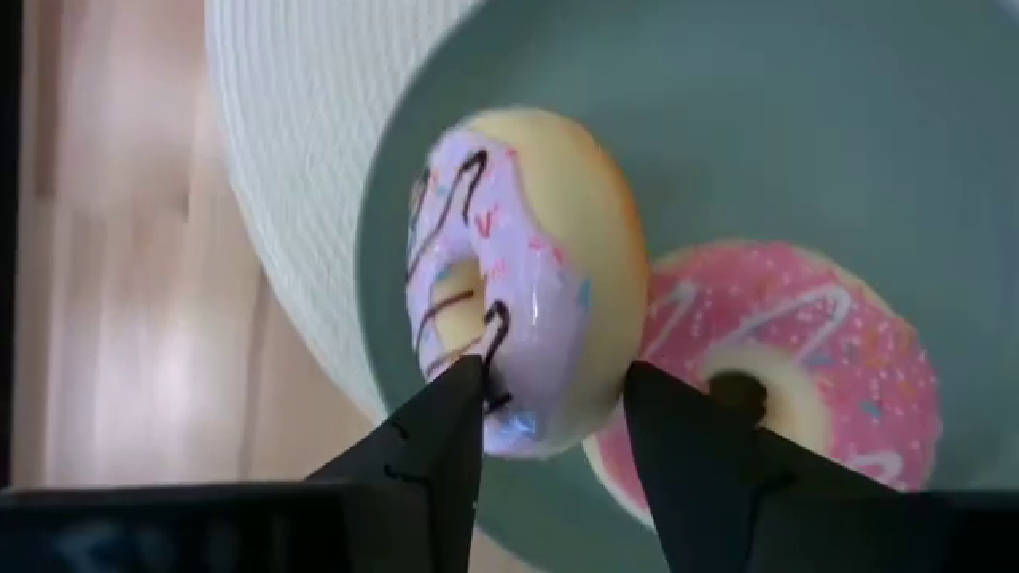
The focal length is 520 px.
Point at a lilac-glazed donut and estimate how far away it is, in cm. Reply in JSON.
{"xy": [526, 237], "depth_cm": 9.9}
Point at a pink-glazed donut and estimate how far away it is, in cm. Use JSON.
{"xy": [761, 312], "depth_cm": 12.3}
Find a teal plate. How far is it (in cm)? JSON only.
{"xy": [804, 120], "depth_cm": 13.8}
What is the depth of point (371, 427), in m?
0.192
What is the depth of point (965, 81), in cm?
12.7
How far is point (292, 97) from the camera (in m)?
0.185
